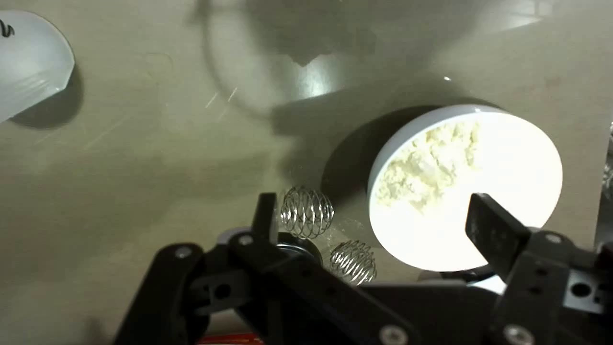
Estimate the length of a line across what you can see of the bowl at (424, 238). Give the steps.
Actual size ≈ 16.3 cm
Edge pixels: (378, 240), (541, 130)
Size in the image = √((541 - 378)² + (240 - 130)²) = 197 px
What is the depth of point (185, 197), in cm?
38.8
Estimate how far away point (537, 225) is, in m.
0.331
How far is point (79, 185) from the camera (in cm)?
37.9
